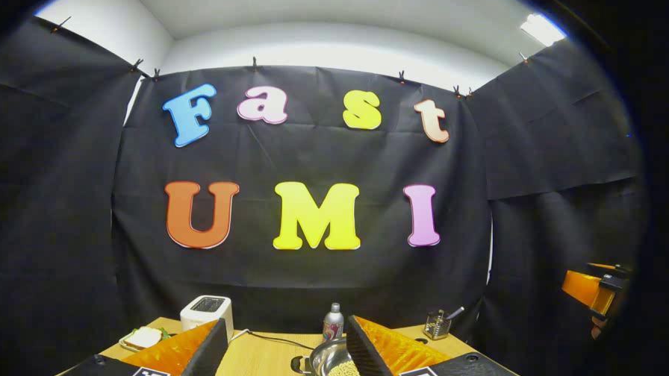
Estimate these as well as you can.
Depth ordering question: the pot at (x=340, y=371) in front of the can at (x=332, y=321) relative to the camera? Yes
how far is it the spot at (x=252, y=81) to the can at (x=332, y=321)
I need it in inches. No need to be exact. Best guess: 44 inches.
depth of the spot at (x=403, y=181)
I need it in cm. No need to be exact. Depth: 100 centimetres.
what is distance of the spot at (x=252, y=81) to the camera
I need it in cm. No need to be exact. Depth: 97 centimetres.
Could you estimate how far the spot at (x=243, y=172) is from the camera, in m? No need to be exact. The spot at (x=243, y=172) sits about 0.84 metres away.
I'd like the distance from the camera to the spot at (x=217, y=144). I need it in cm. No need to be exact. Depth: 84 centimetres.
